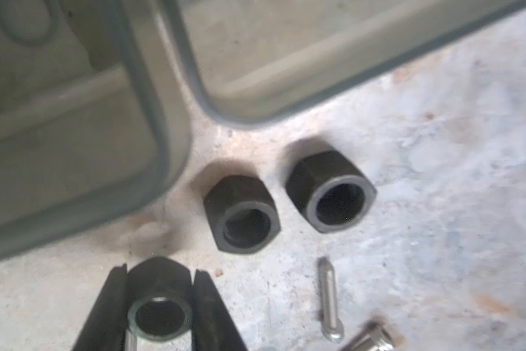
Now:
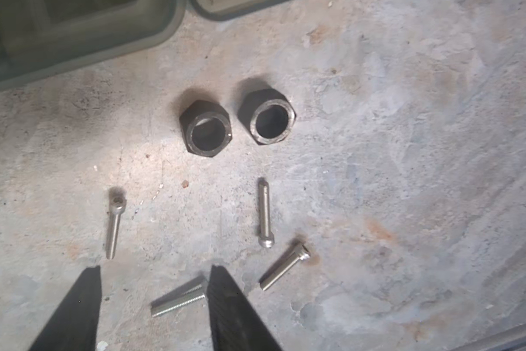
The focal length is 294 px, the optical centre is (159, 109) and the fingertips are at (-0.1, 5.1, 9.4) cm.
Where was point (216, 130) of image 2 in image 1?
[256, 222]
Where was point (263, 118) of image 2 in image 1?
[326, 202]
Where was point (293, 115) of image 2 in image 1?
[370, 192]
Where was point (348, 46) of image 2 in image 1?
[454, 79]
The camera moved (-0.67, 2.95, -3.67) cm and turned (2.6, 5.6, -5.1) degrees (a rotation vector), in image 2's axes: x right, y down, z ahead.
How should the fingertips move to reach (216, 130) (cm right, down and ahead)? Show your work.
Same point in image 1: (256, 222)
Lens distortion: small
Corrected for the turn = (256, 222) rotated by (-2.6, -5.6, 5.1) degrees = (216, 241)
Parallax in y = 241 − 130 = 111 px
Pixels from centre = 241 − 109 = 132 px
Depth = (focal length × move down − pixels from centre × move ahead) ÷ parallax = (294 × 2.95 − 132 × (-3.67)) ÷ 111 = (867.3 − (-484.44)) ÷ 111 = 1351.74 ÷ 111 = 12.2 cm
Right of the camera = (x − centre x) × depth ÷ focal length = (216 − 159) × 12.2 ÷ 294 = 2.4 cm
Down from the camera = (y − centre y) × depth ÷ focal length = (130 − 109) × 12.2 ÷ 294 = 0.9 cm
From the fingertips = (right, down, depth) − fingertips = (2.4, 0.9, 12.2) − (-0.1, 5.1, 9.4) = (2.5, -4.2, 2.8) cm
Would the fingertips close on that exact spot? no
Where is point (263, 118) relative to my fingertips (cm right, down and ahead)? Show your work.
Same point in image 1: (326, 202)
Lens distortion: small
Corrected for the turn = (326, 202) rotated by (-2.6, -5.6, 5.1) degrees = (283, 225)
Parallax in y = 225 − 118 = 107 px
Pixels from centre = 225 − 109 = 116 px
Depth = (focal length × move down − pixels from centre × move ahead) ÷ parallax = (294 × 2.95 − 116 × (-3.67)) ÷ 107 = (867.3 − (-425.72)) ÷ 107 = 1293.02 ÷ 107 = 12.1 cm
Right of the camera = (x − centre x) × depth ÷ focal length = (263 − 159) × 12.1 ÷ 294 = 4.3 cm
Down from the camera = (y − centre y) × depth ÷ focal length = (118 − 109) × 12.1 ÷ 294 = 0.4 cm
From the fingertips = (right, down, depth) − fingertips = (4.3, 0.4, 12.1) − (-0.1, 5.1, 9.4) = (4.4, -4.7, 2.7) cm
Would the fingertips close on that exact spot? no
